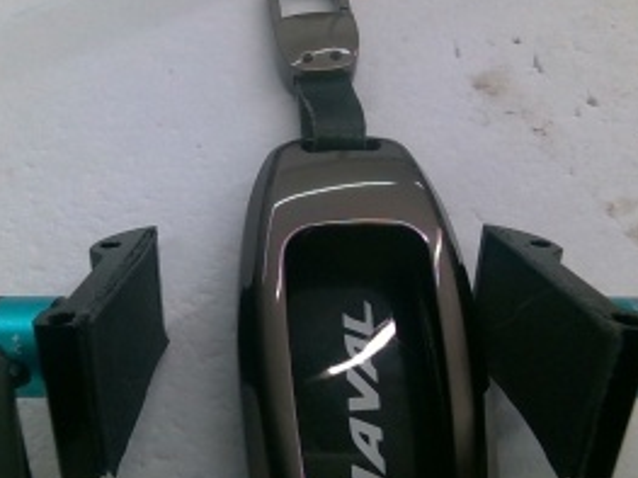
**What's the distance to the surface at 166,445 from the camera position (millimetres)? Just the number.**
93

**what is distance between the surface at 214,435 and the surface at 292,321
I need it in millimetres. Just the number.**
29

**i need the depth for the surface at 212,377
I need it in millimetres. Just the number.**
99

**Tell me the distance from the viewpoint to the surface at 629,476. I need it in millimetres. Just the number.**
98

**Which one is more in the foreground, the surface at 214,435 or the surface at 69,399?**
surface at 69,399

